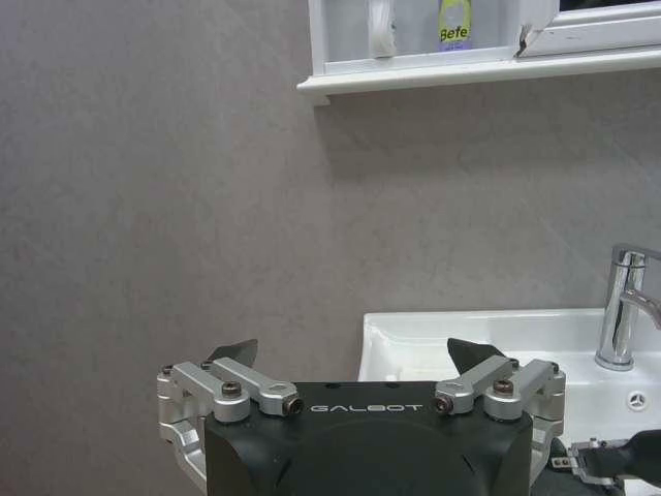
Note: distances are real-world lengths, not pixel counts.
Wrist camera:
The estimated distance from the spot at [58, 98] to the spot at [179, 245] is 342 millimeters.
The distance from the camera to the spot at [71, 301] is 815 millimeters.
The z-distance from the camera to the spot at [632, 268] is 580 millimeters.
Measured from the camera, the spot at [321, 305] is 753 millimeters away.
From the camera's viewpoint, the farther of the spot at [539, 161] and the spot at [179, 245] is the spot at [179, 245].
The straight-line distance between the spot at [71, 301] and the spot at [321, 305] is 513 millimeters.
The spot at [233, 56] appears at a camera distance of 681 millimeters.
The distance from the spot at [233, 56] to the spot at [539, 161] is 537 millimeters.
